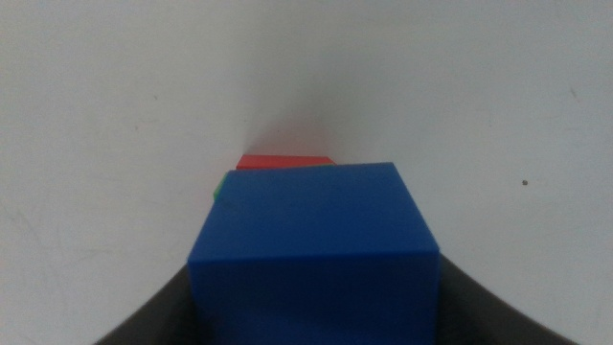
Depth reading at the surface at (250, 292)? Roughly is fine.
about 101 millimetres
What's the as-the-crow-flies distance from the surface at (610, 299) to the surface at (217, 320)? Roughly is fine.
about 294 millimetres
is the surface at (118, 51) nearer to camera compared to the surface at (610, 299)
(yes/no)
yes
